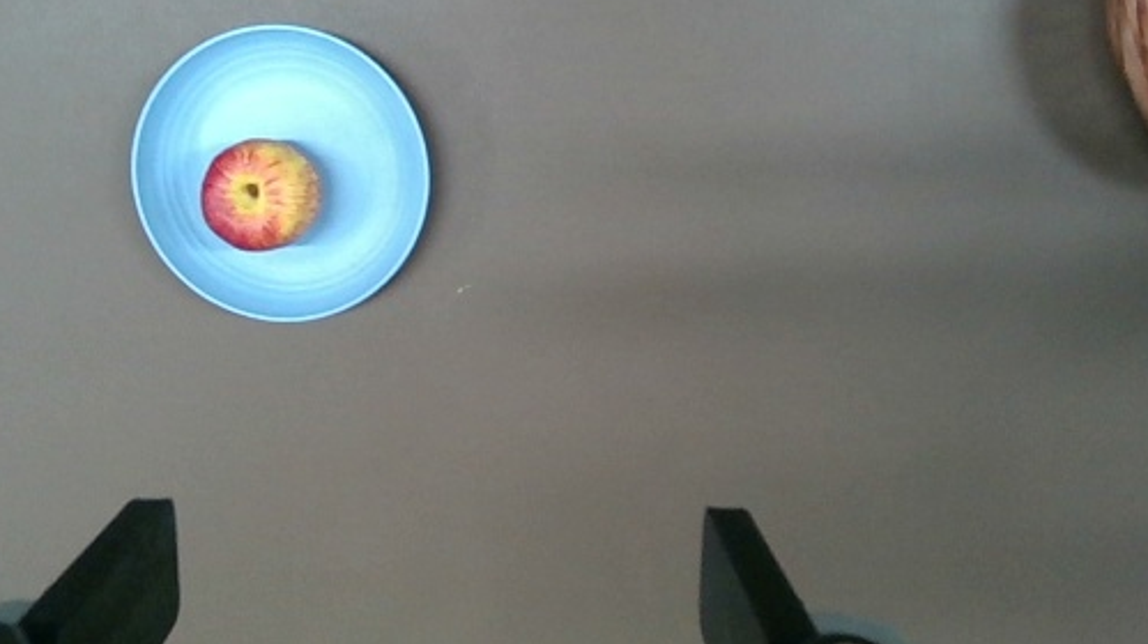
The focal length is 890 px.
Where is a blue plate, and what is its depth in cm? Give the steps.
Location: (302, 86)
Edges: (132, 173), (429, 173)
Size in the image = 429 - 132 = 297 px
Actual size: about 19.9 cm
Depth = focal length * actual size / size in the image = 890 * 19.9 / 297 = 59.6 cm
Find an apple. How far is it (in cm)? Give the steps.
Location: (263, 187)
Edges: (201, 194), (320, 194)
Size in the image = 320 - 201 = 119 px
Actual size: about 7.4 cm
Depth = focal length * actual size / size in the image = 890 * 7.4 / 119 = 55.3 cm
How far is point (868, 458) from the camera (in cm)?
65.1
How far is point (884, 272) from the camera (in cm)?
62.6
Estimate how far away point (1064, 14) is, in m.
0.59
